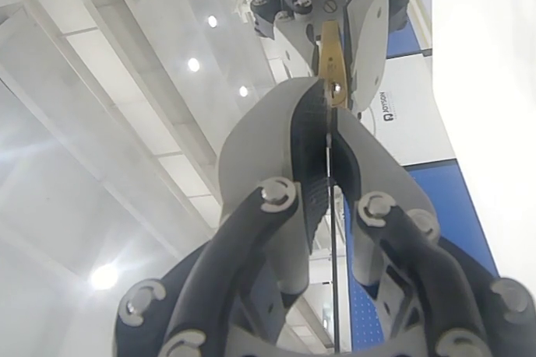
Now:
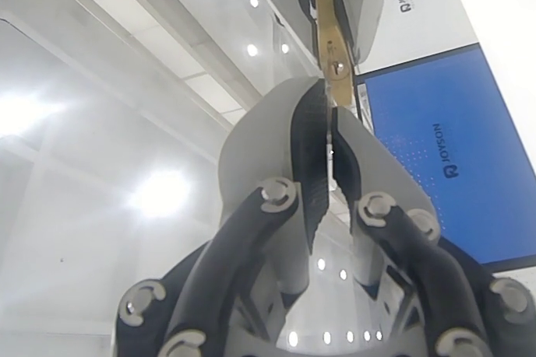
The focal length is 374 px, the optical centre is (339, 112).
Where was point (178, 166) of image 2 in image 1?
[128, 247]
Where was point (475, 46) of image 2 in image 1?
[452, 161]
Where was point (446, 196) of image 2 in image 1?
hidden
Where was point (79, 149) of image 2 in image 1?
[29, 214]
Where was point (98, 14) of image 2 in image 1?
[88, 80]
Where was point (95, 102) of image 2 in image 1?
[59, 166]
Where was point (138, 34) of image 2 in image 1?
[122, 105]
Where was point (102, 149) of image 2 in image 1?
[53, 218]
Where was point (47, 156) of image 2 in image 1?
out of view
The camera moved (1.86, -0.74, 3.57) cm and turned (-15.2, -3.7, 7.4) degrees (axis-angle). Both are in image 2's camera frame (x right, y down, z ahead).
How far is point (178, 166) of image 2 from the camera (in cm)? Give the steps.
Same point in image 1: (128, 247)
Lens distortion: small
With the camera's turn undone = (128, 247) rotated by (15.2, 3.7, -7.4) degrees = (182, 162)
Disparity in x = 182 - 178 = 4 px, too small to triangulate
Depth ≈ 465.2 cm
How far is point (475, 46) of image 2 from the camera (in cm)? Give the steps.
Same point in image 1: (452, 161)
Lens distortion: small
With the camera's turn undone = (452, 161) rotated by (15.2, 3.7, -7.4) degrees = (479, 44)
Disparity in x = 479 - 475 = 4 px, too small to triangulate
Depth ≈ 266.3 cm
